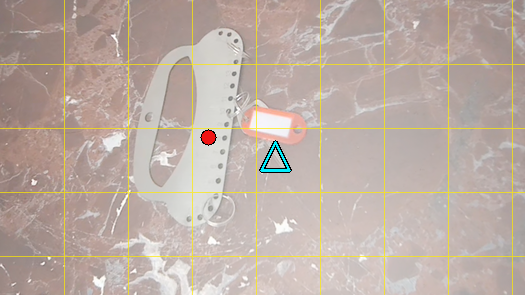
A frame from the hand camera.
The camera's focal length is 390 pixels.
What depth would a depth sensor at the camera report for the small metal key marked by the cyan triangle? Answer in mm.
278 millimetres
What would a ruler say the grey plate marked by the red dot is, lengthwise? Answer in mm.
135 millimetres
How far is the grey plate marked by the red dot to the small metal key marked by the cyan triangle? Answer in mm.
55 millimetres
